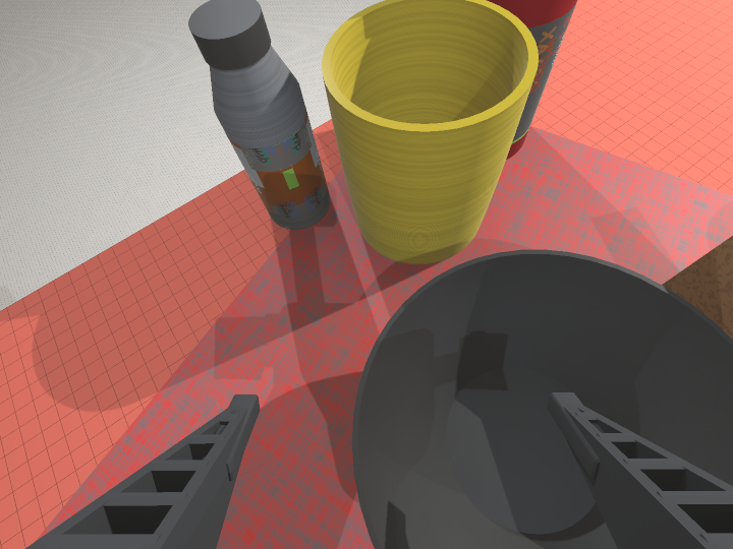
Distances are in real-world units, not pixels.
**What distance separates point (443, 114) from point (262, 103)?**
4.4 inches

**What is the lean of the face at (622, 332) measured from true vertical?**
34°

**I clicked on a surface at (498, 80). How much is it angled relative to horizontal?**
90°

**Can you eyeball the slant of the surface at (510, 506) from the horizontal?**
0°

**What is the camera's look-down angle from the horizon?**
63°

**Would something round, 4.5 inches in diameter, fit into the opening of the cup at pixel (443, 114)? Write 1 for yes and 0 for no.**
0

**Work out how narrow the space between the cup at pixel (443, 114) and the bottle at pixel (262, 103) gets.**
0.6 inches

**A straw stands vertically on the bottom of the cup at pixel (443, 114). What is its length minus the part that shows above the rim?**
4.1 inches

